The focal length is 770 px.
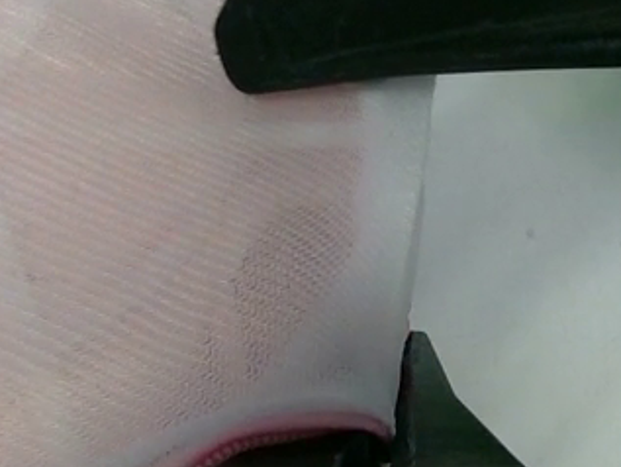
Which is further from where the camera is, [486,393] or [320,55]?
[486,393]

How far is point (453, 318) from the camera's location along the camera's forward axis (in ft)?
0.921

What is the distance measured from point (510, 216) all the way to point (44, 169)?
0.208 meters

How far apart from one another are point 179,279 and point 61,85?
0.038 metres

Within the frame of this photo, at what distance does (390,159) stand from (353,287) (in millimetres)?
23

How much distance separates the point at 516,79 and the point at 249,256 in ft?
0.757

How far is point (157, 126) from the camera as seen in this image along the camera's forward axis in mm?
130

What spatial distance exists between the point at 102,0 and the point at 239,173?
3.8cm

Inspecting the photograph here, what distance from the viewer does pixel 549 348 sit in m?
0.288

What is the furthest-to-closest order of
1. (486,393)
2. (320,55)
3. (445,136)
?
(445,136) → (486,393) → (320,55)

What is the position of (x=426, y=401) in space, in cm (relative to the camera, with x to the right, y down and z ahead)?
(1.6, 2.3, 10.2)

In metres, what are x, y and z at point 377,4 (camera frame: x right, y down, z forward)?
(0.010, -0.034, 0.114)

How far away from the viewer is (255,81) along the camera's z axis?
5.00 inches

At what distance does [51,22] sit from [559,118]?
23.9 cm

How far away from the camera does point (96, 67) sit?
13.3 centimetres

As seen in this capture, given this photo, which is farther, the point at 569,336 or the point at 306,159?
the point at 569,336

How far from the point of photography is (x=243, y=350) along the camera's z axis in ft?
0.386

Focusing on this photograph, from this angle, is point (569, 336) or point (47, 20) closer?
point (47, 20)

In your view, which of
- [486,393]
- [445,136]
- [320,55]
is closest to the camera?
[320,55]

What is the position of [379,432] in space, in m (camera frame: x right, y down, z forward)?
(0.008, 0.024, 0.093)

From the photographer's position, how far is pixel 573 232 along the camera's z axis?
0.307 metres

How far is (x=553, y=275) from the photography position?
0.979 ft

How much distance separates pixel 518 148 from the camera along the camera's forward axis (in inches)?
12.22
